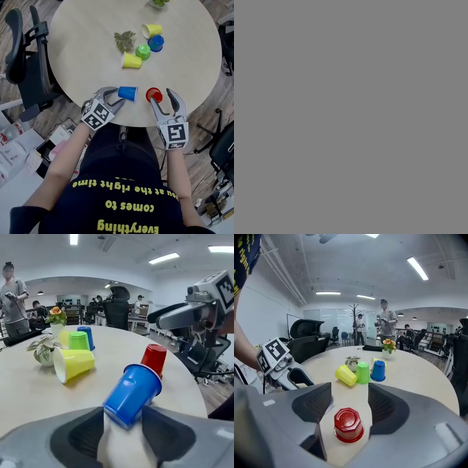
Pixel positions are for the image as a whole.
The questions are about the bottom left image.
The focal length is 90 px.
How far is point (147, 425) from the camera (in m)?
0.10
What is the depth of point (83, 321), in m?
3.42
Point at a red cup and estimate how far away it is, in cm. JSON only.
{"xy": [154, 357], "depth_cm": 19.1}
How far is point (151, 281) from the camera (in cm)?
353.9
